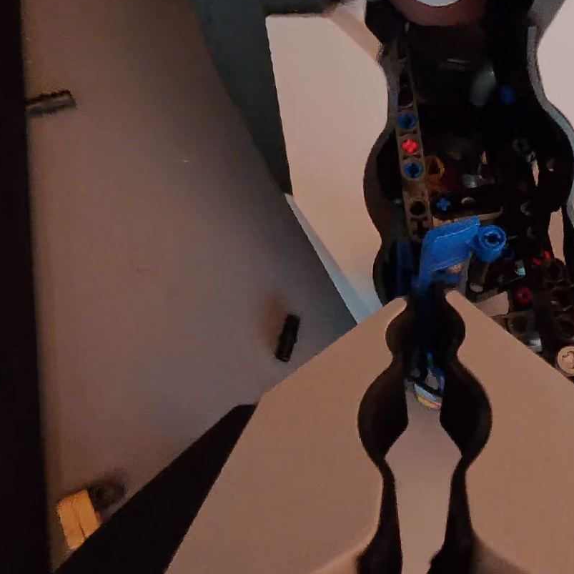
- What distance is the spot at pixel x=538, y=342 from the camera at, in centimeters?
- 14.3 centimeters
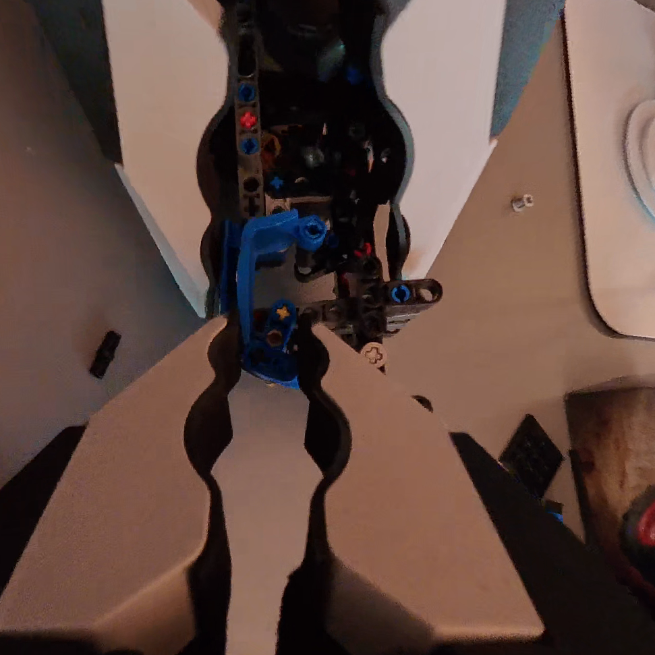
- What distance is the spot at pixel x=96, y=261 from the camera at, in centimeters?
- 18.1 centimeters
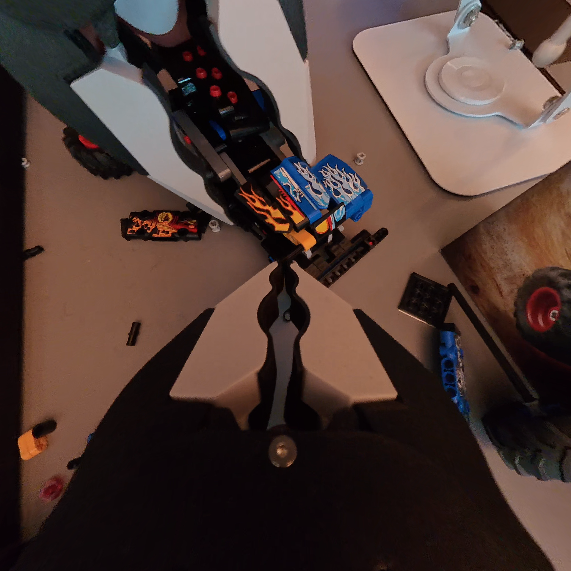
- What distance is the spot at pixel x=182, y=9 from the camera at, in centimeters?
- 10.6 centimeters
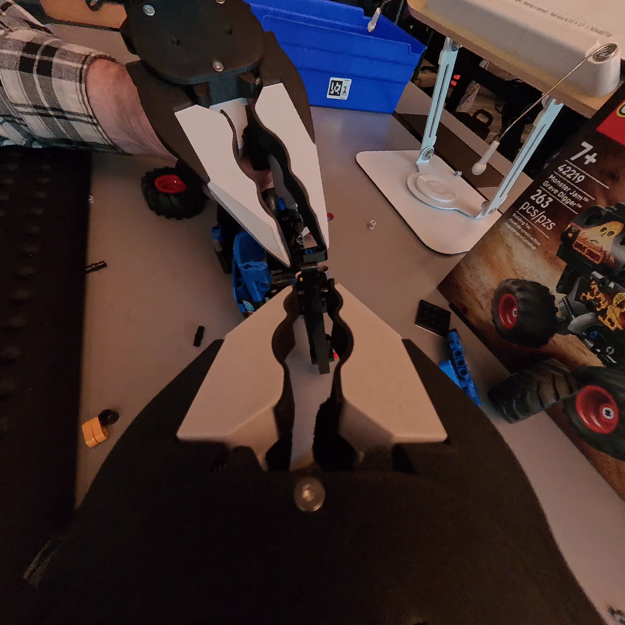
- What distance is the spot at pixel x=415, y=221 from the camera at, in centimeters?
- 33.5 centimeters
